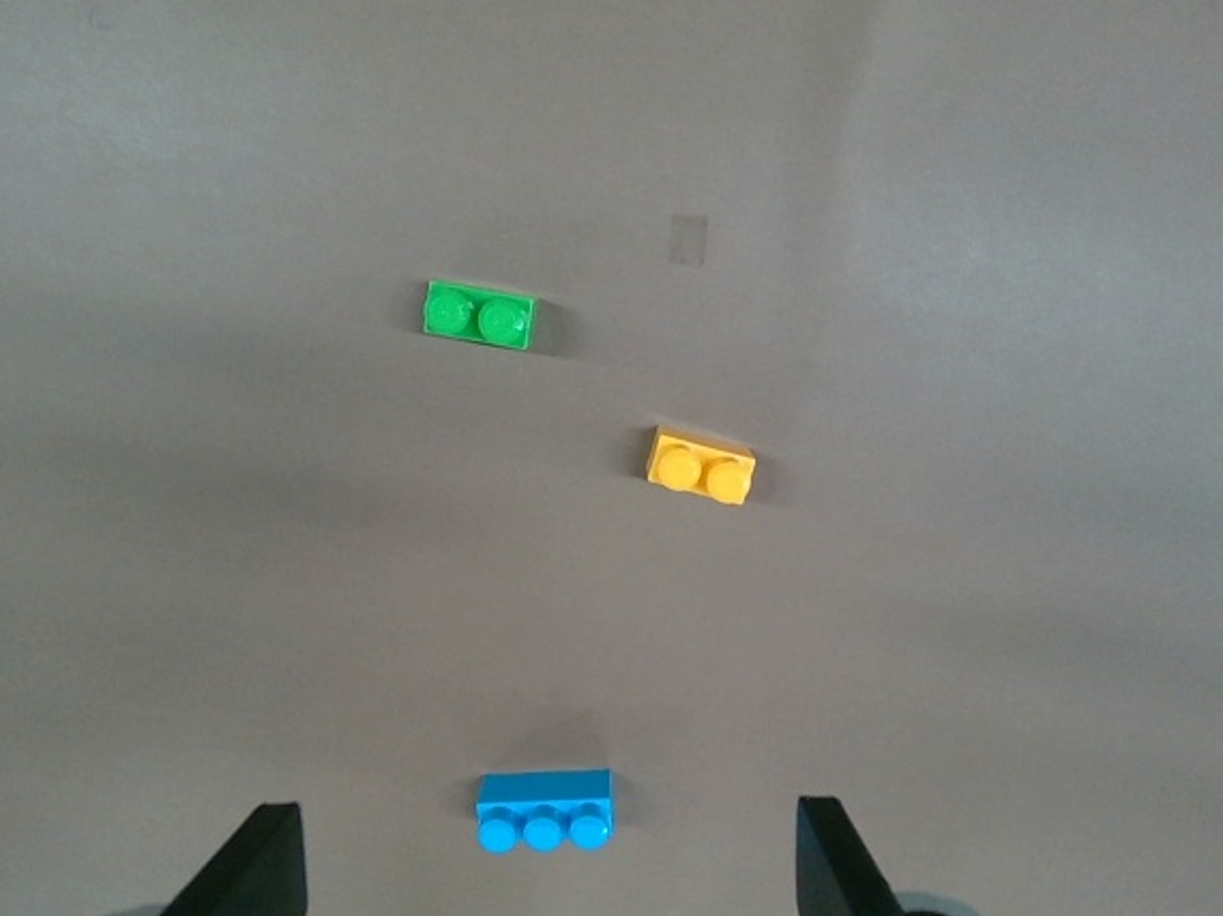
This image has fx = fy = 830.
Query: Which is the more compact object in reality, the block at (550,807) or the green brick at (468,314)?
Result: green brick
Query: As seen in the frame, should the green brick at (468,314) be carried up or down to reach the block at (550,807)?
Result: down
